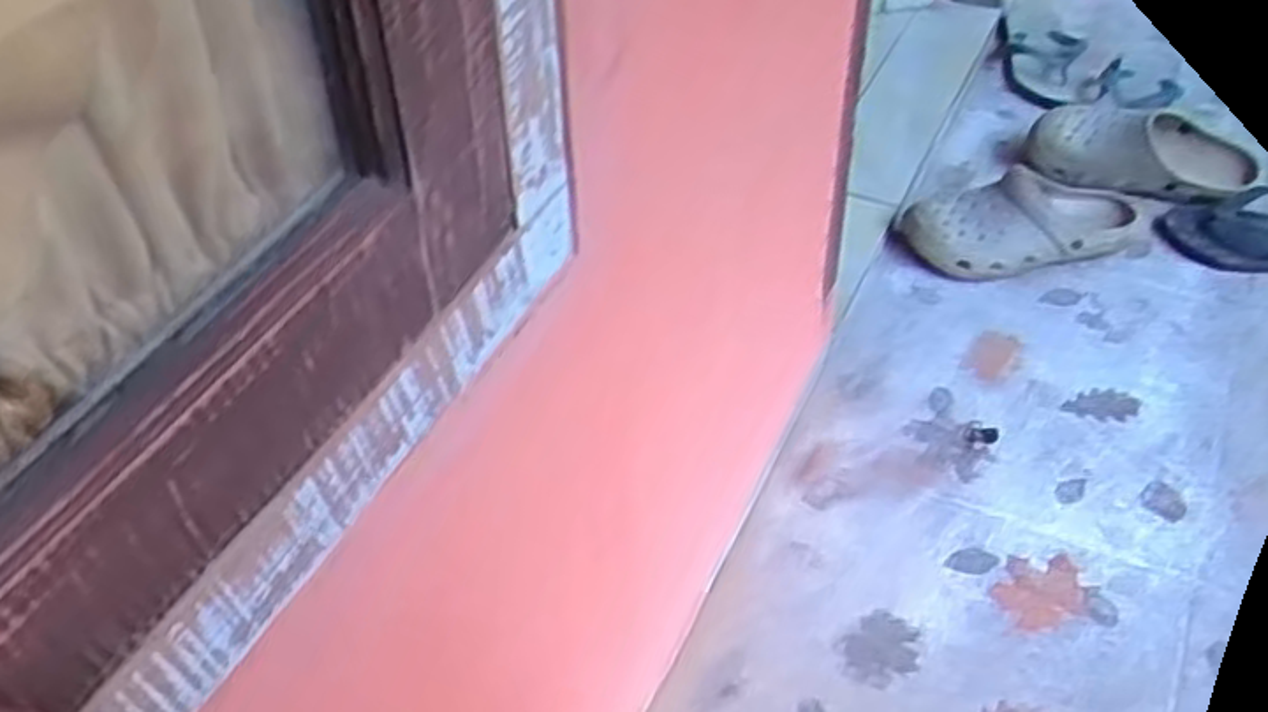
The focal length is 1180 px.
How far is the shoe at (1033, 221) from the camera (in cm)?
131.4
